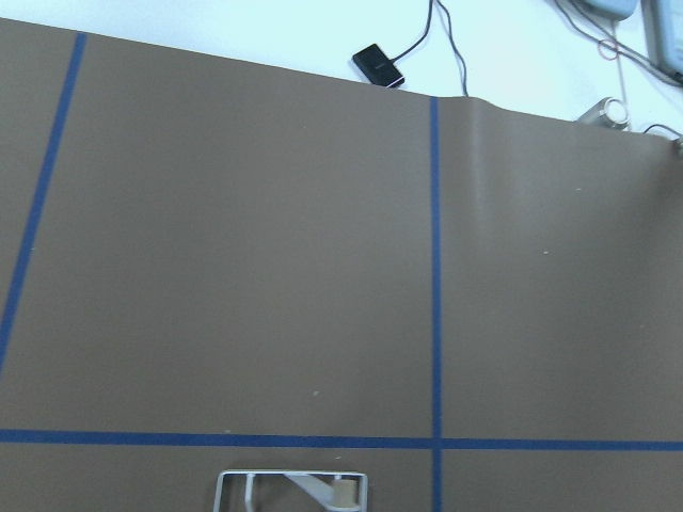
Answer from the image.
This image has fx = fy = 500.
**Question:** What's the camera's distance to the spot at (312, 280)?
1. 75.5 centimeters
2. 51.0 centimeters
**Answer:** 2

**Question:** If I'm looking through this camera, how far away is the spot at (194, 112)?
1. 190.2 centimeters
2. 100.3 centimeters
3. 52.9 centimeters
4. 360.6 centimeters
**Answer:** 3

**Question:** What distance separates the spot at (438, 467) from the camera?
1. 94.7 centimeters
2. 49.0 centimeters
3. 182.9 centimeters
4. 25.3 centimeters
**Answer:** 2

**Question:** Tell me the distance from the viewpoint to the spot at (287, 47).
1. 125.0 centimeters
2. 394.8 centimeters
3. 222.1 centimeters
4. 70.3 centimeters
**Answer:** 4

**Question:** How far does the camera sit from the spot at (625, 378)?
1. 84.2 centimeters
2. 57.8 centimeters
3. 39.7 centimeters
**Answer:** 2

